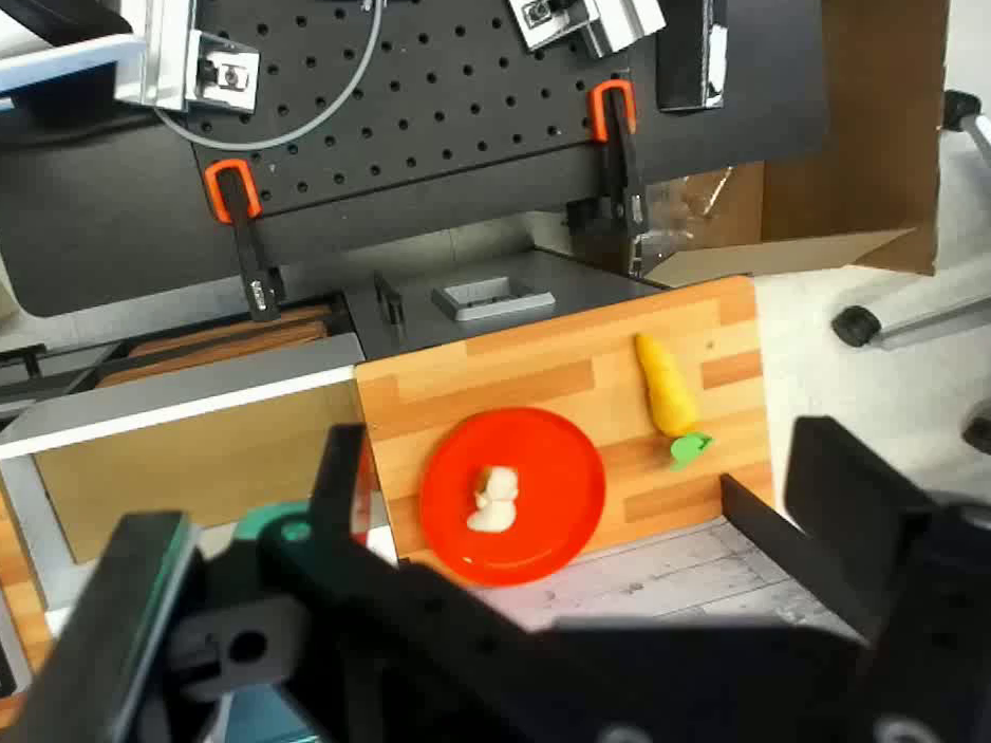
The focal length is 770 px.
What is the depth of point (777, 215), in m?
1.255
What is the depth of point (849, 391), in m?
1.415
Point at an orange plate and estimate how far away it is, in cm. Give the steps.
Pixel: (527, 440)
Endpoints: (421, 497), (603, 497)
Size in the image = 603 - 421 = 182 px
Actual size ≈ 17.6 cm
Depth = focal length * actual size / size in the image = 770 * 17.6 / 182 = 74.5 cm
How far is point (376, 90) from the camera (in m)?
0.519
